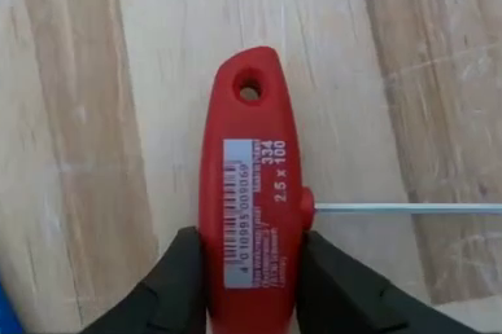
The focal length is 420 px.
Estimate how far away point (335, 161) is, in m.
0.10
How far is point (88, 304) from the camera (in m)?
0.10
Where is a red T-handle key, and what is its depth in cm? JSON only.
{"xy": [247, 203], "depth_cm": 8.6}
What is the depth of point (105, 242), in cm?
10.1
